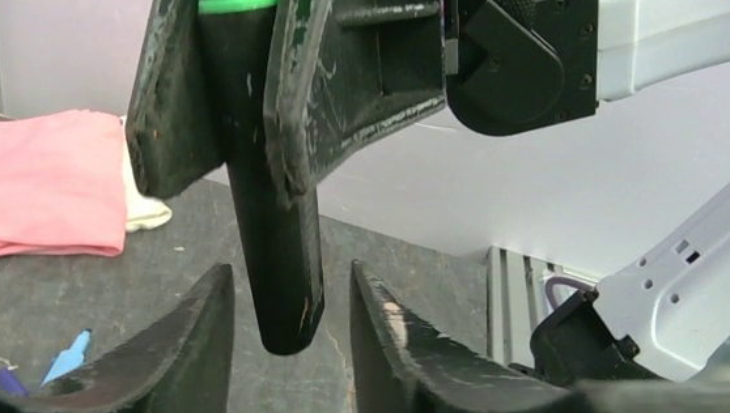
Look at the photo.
Comparing the point at 410,282 with the point at 162,43, the object at greater depth is the point at 410,282.
The point at 5,294 lies at roughly 46 cm from the camera.
In camera coordinates, the point at 658,116 has a depth of 63 cm.
Straight-line distance, the point at 162,43 to the point at 484,228: 66 cm.
Between the point at 72,289 and the point at 455,191, the object deeper in the scene is the point at 455,191.
